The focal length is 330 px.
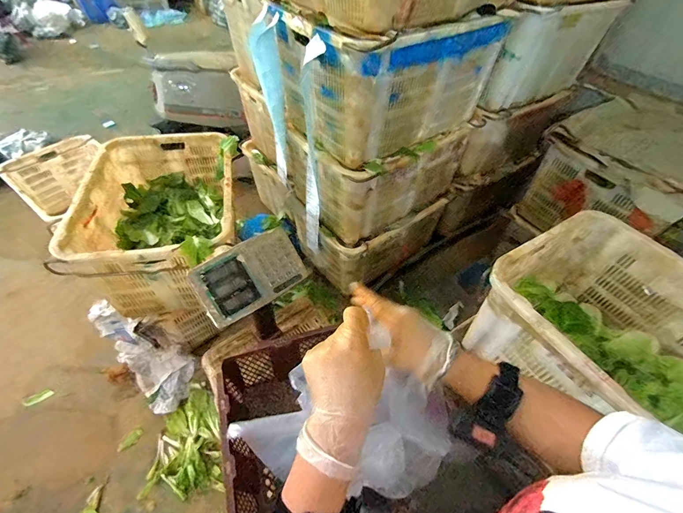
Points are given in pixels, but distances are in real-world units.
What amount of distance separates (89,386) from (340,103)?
1416 millimetres

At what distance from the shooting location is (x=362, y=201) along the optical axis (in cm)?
108.8

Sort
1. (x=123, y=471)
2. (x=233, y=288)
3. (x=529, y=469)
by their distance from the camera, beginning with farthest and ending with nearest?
(x=123, y=471) > (x=233, y=288) > (x=529, y=469)

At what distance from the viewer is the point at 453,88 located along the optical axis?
1.001 m

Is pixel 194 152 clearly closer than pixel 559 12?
No

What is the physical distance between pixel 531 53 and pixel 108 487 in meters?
2.086

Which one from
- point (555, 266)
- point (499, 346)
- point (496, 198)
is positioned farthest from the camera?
point (496, 198)

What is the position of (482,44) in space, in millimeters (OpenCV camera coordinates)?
(404, -606, 937)

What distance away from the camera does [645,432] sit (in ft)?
1.044

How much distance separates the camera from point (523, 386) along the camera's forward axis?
37.5 centimetres

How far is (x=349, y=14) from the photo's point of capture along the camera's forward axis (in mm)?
752

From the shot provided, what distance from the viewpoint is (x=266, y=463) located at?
16.49 inches

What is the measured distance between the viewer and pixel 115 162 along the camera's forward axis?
128.1 cm

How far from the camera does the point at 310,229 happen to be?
1291mm

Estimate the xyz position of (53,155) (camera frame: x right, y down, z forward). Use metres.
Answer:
(-1.651, -0.579, 1.870)

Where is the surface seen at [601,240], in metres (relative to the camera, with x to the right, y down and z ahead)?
(0.727, -0.044, 0.912)

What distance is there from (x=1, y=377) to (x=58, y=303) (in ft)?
1.114

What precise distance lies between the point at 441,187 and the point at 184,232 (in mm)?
1058

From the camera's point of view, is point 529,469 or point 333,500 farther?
point 529,469

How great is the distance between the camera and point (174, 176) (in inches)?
55.13

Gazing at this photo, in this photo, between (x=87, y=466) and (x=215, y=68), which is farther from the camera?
(x=215, y=68)

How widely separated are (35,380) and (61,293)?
1.319 feet

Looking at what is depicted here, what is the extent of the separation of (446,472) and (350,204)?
818mm
